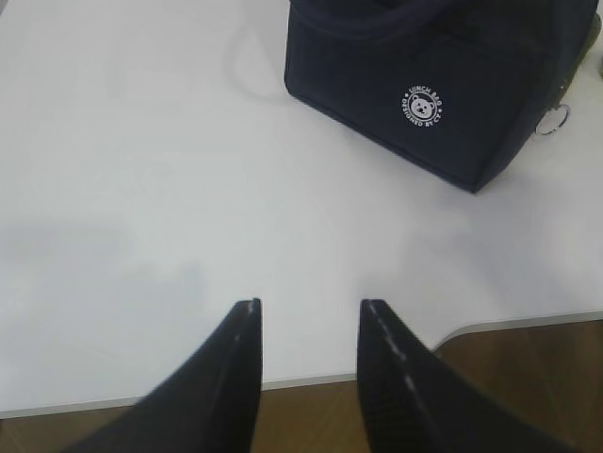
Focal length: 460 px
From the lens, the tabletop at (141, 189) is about 15.1 inches away.
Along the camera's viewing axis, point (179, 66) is 19.1 inches out.
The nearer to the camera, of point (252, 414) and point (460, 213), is point (252, 414).
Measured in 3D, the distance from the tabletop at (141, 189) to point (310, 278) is 6.4 inches.
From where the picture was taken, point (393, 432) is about 3.2 inches away.
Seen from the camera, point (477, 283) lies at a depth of 13.4 inches.
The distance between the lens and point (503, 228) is 14.6 inches.
